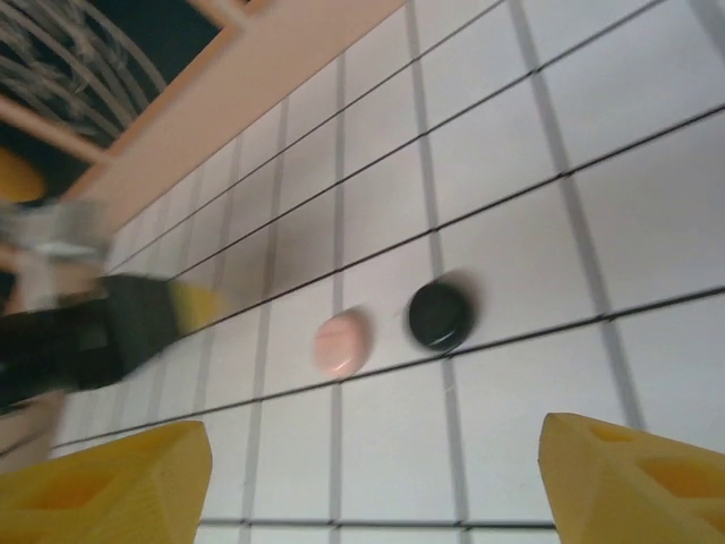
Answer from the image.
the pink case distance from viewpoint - 34.5 cm
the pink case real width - 4.4 cm
